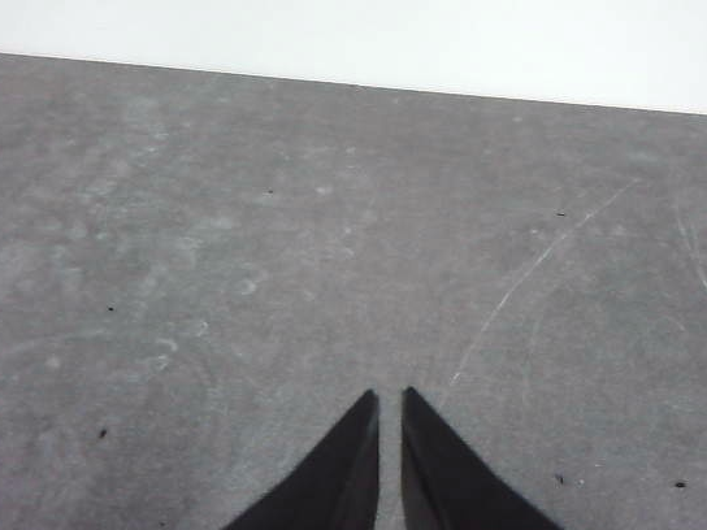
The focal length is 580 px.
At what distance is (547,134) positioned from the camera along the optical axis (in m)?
0.603

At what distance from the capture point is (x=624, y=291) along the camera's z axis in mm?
372

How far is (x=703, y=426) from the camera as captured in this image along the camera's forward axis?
279 mm

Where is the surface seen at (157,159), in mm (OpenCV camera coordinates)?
(-158, -86, 489)

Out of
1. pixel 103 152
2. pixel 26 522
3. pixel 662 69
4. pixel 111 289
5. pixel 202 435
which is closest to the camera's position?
pixel 26 522

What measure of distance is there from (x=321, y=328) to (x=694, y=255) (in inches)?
11.20

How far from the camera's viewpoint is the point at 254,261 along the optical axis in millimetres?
375

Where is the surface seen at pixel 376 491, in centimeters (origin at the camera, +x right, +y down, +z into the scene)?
(0.4, 4.3, 11.1)

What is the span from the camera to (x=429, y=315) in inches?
13.40

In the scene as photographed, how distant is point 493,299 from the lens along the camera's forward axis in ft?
1.170

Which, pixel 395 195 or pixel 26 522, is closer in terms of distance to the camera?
pixel 26 522

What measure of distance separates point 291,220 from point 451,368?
0.174m

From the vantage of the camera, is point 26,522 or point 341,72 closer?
point 26,522

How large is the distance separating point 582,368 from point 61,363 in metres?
0.264

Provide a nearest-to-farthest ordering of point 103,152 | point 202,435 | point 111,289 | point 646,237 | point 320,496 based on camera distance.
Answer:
point 320,496
point 202,435
point 111,289
point 646,237
point 103,152

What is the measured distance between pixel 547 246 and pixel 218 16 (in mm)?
457

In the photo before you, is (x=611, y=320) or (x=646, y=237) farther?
(x=646, y=237)

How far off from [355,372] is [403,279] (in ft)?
0.293

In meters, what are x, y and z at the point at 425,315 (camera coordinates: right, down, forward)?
(0.042, 0.029, 0.340)

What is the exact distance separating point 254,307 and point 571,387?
178mm

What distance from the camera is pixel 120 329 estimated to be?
0.314m

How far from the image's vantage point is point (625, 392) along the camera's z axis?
296 millimetres

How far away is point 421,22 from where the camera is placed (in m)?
0.645
